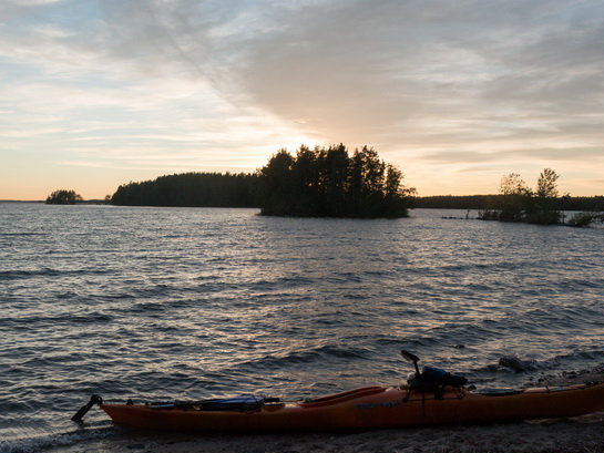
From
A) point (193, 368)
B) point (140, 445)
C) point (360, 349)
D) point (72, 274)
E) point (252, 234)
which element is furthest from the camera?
point (252, 234)

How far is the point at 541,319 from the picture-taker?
1863cm

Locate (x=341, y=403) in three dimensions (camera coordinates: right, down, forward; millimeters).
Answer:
(634, 2933, 8653)

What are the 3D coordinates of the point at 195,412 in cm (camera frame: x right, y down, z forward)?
(-178, 310, 844)

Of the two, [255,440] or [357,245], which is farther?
[357,245]

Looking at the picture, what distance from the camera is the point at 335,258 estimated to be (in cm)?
3579

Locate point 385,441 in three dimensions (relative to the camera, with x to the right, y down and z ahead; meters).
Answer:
(1.23, 3.26, 8.01)

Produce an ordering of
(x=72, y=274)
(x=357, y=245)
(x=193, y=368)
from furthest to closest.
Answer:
(x=357, y=245), (x=72, y=274), (x=193, y=368)

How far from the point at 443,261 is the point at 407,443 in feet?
94.6

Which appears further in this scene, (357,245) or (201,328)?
(357,245)

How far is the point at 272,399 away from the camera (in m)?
8.80

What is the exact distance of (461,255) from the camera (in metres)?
40.5

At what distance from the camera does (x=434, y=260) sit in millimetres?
36116

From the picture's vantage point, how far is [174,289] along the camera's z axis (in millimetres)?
22207

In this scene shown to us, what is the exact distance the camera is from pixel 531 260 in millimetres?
37357

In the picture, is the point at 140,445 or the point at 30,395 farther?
the point at 30,395

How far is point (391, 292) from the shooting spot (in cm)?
2312

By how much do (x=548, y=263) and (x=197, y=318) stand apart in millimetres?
27540

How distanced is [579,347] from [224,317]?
415 inches

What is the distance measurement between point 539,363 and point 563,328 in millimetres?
4998

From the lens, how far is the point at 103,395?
32.9 ft

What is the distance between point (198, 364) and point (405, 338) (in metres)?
6.29

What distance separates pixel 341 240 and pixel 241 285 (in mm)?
28224
